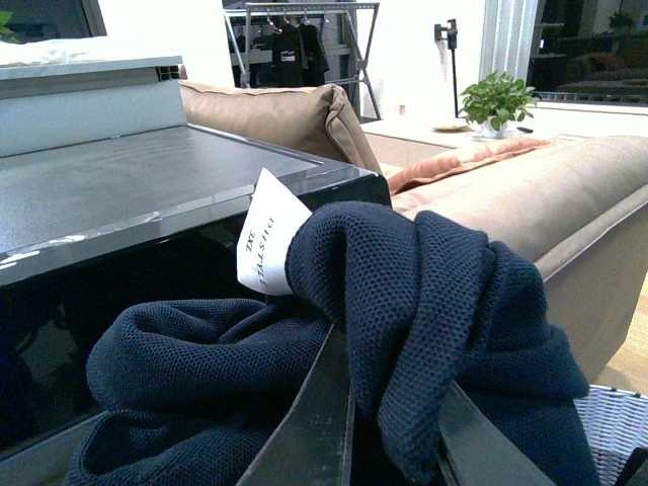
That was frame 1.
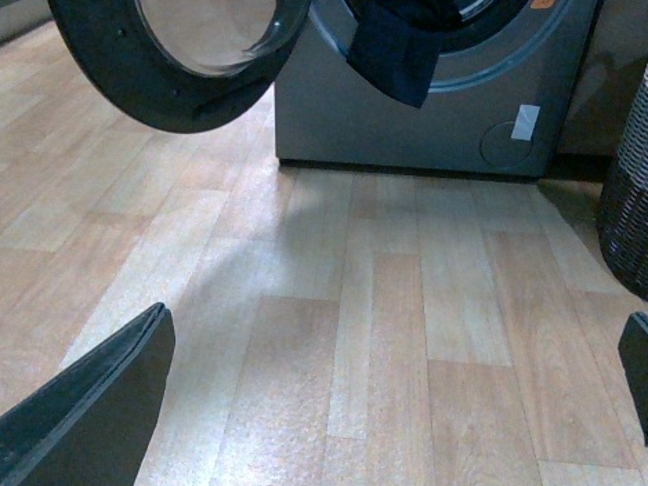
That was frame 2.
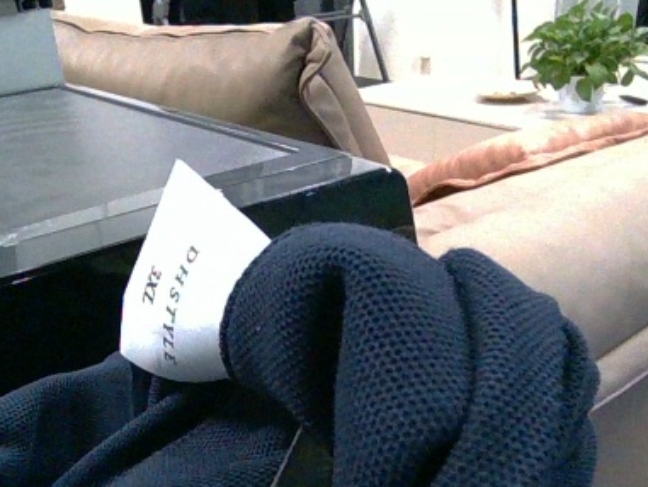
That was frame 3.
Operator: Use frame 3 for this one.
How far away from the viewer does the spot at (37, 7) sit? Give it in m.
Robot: 0.69 meters
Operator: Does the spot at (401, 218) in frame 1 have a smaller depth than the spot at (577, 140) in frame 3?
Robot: yep
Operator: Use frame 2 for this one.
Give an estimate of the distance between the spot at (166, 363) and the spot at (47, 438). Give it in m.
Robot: 0.03 meters
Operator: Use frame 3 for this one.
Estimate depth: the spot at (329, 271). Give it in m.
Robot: 0.08 meters
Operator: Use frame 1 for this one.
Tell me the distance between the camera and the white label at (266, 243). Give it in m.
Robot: 0.11 meters
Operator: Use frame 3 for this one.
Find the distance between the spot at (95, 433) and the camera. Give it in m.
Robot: 0.12 meters
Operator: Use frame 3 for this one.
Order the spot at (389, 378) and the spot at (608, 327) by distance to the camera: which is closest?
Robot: the spot at (389, 378)
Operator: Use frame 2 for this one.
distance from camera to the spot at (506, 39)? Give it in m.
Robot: 1.02 meters
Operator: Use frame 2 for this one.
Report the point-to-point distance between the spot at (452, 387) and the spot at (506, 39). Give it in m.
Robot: 0.66 meters
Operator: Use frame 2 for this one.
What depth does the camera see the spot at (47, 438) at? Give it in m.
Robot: 0.07 meters
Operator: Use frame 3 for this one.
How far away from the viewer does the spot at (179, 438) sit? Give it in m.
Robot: 0.10 meters
